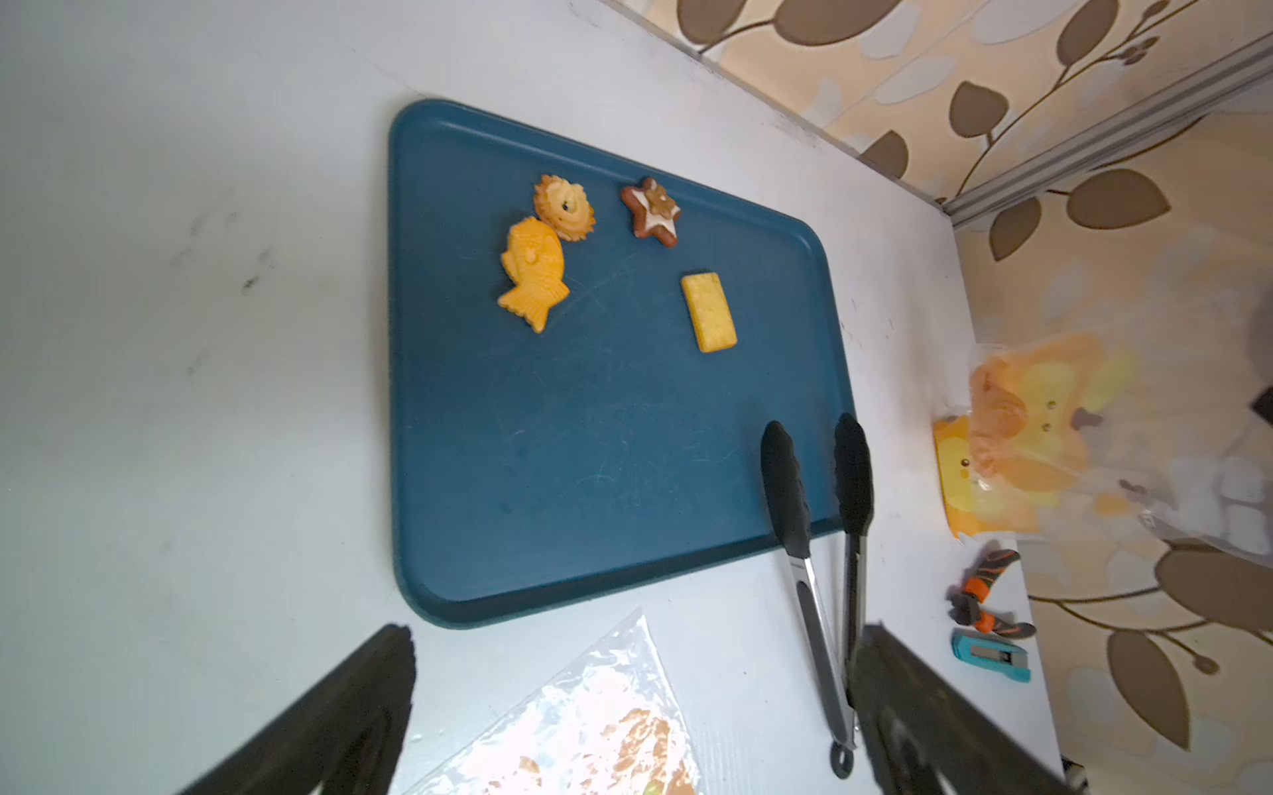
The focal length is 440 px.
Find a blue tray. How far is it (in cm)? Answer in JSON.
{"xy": [577, 440], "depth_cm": 26.5}
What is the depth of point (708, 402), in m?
0.326
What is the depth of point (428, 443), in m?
0.222
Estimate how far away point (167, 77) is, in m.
0.198
